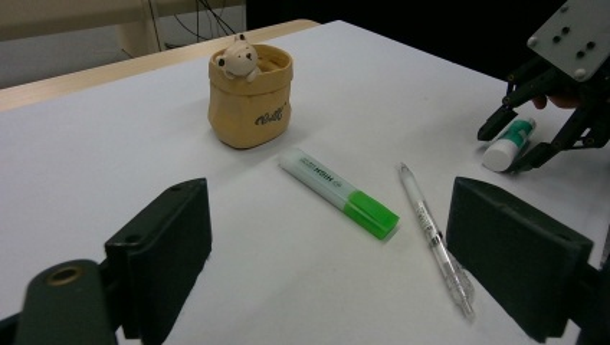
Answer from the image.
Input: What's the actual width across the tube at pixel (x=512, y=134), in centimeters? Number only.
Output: 2.7
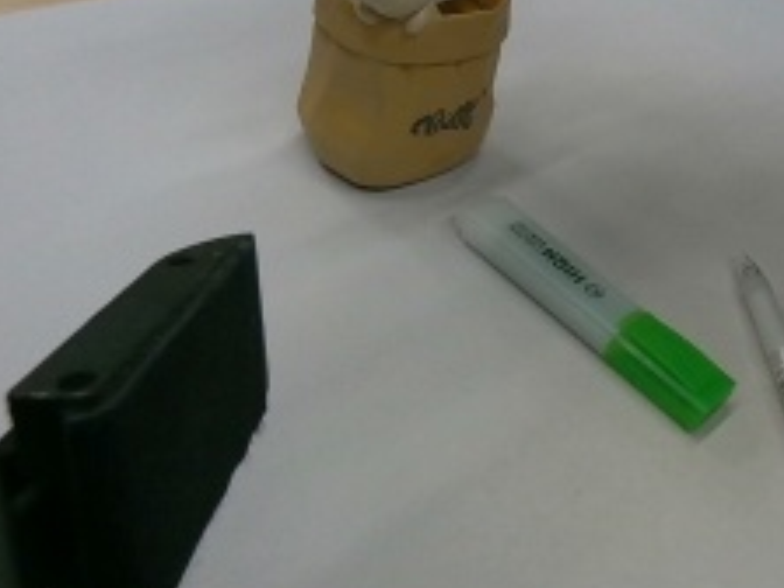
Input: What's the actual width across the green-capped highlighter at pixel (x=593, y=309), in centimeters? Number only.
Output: 2.1
